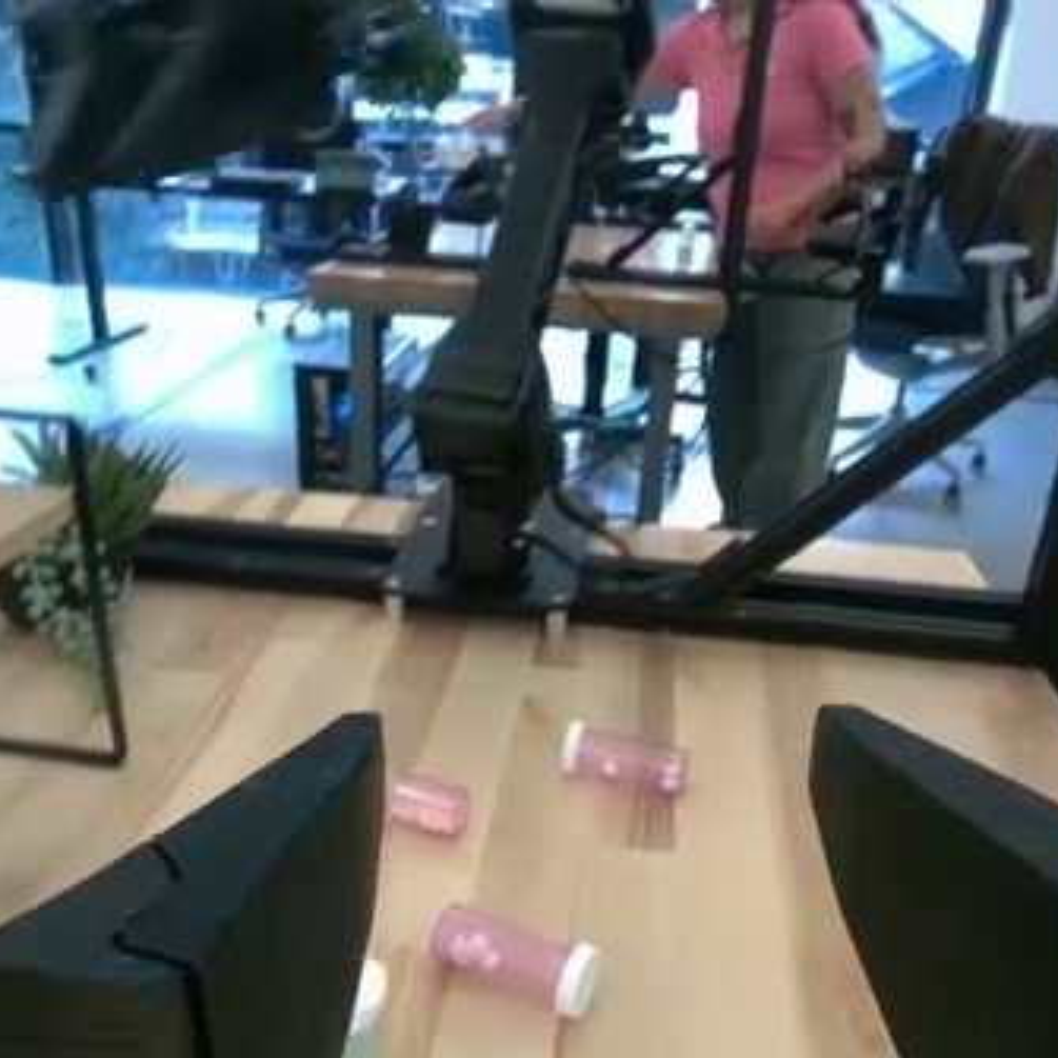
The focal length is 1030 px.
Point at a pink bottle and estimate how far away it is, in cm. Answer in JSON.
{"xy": [544, 967], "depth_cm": 38.9}
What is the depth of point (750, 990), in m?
0.402
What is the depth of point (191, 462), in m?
3.223
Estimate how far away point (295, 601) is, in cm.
68.8
